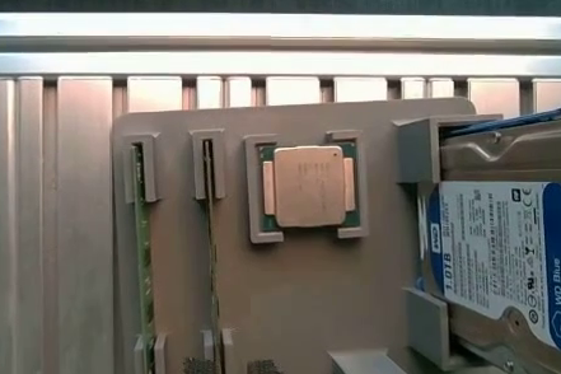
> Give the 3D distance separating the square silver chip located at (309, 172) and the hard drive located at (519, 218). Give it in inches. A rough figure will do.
4
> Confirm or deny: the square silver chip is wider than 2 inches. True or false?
False.
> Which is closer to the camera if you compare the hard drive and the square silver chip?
hard drive
